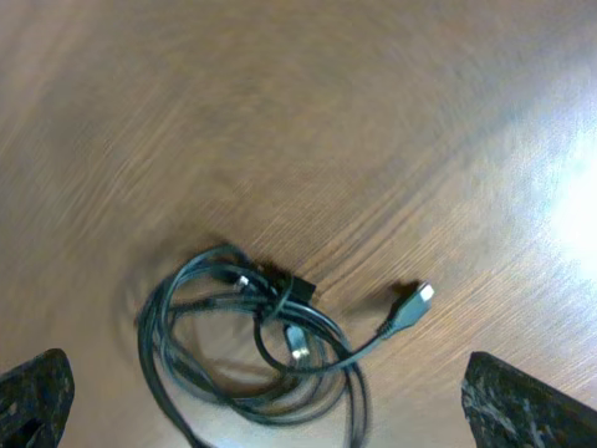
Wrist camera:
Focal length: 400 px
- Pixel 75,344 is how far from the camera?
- around 35.3 cm
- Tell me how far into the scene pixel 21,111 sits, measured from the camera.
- around 30.9 cm
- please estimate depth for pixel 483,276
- around 30.1 cm
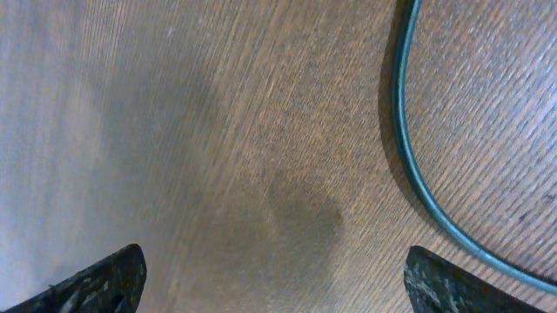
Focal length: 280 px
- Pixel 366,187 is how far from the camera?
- around 13.3 cm
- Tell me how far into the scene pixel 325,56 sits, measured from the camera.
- around 13.1 cm
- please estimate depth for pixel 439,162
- around 12.0 cm
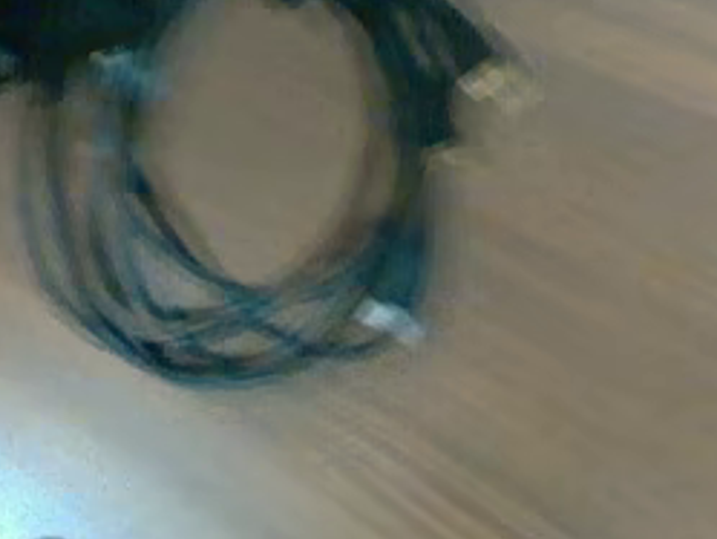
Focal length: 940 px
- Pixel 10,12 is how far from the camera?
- around 23.8 cm
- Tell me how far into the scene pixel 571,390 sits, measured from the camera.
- around 47.2 cm
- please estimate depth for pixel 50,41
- around 25.5 cm
